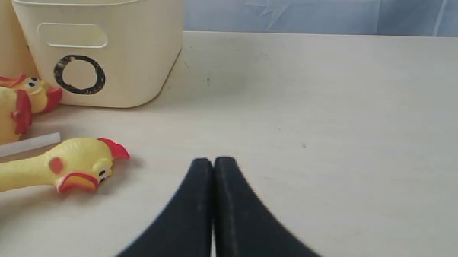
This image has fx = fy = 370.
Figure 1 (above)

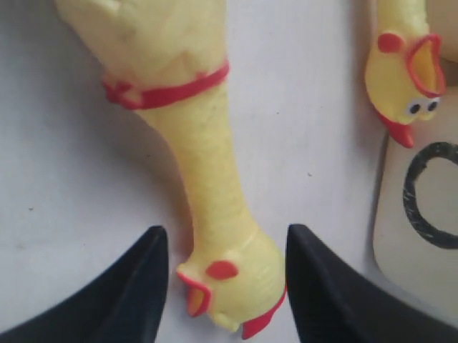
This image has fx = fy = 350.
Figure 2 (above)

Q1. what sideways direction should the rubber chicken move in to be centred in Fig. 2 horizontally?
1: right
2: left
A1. 2

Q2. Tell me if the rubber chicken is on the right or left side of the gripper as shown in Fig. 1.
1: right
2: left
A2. 2

